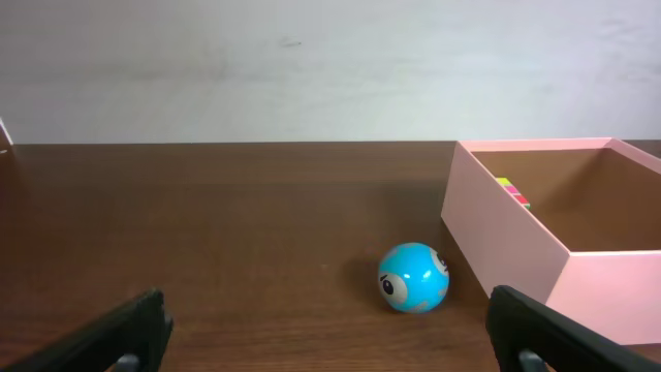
1. If the container located at (505,234) were pushed sideways toward the image's middle, would it go right or left?
left
2. If this photo were flipped horizontally, would the blue ball appear on the right or left side of the gripper?
left
